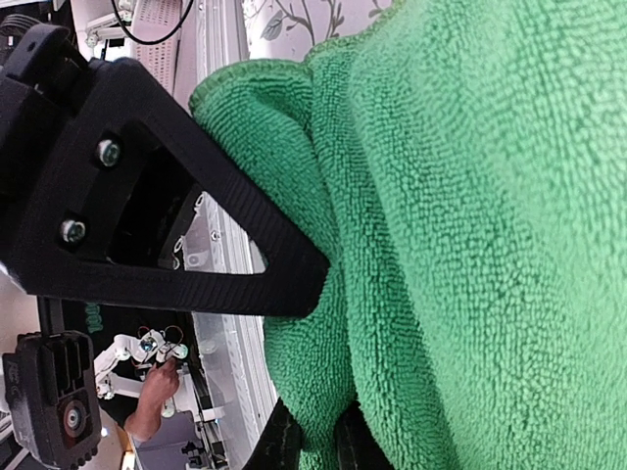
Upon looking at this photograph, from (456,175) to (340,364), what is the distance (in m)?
0.049

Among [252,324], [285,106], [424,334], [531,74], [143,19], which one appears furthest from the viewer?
[143,19]

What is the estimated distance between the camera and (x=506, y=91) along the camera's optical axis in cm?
4.3

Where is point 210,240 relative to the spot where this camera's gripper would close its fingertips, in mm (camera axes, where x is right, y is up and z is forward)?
(-105, 45, 225)

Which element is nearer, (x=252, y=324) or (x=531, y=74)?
(x=531, y=74)

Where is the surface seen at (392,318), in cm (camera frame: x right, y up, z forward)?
(1.5, -1.7, 6.3)

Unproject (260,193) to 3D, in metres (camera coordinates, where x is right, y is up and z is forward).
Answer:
(-0.013, 0.009, 0.075)

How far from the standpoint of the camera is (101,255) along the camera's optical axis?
0.072 meters

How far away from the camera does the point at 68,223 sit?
0.061 m

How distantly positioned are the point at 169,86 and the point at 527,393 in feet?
2.919

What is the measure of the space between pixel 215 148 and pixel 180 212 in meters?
0.027

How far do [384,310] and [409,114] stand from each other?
39mm

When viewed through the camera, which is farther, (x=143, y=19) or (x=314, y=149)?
(x=143, y=19)

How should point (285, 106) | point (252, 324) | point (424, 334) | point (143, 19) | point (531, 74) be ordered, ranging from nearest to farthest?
point (531, 74)
point (424, 334)
point (285, 106)
point (252, 324)
point (143, 19)

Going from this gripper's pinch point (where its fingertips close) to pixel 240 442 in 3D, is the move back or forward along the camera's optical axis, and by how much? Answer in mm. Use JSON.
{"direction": "forward", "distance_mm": 255}

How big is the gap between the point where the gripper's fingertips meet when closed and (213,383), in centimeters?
47.8

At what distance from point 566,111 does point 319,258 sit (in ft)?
0.194

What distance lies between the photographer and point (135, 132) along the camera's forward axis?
69 millimetres

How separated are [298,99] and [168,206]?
0.153 ft

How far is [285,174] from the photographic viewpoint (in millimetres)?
78

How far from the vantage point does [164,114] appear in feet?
0.223

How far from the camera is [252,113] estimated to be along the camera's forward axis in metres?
0.076

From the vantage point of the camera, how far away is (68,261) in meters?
0.060

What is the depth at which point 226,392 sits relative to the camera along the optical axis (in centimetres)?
37.2

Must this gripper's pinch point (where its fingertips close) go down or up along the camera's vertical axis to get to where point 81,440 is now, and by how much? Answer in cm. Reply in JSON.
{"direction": "down", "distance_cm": 2.7}

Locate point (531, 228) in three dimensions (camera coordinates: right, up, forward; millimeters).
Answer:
(33, 1, 43)
